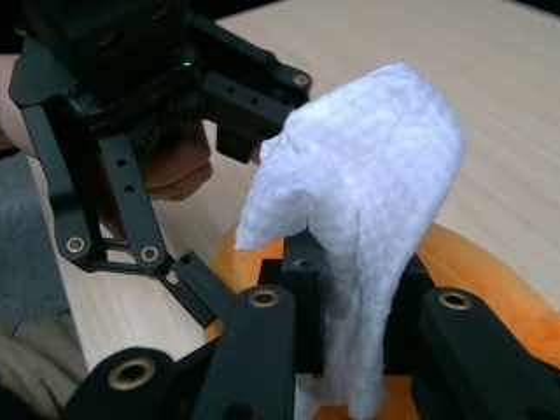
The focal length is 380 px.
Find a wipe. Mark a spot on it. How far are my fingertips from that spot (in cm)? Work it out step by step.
Where the fingertips would meet: pixel (328, 232), depth ≈ 11.2 cm
Wipe: pixel (357, 200), depth ≈ 8.1 cm
Forward = object depth − fingertip depth = 8.1 − 11.2 = -3.1 cm
Right of the fingertips ≈ 0.4 cm
Down from the fingertips ≈ -0.9 cm
Straight-line distance = √(forward² + right² + down²) = √((-3.1)² + 0.4² + (-0.9)²) = 3.3 cm
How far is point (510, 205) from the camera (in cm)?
27.5
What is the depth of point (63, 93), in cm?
12.5
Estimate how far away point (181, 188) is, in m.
0.195
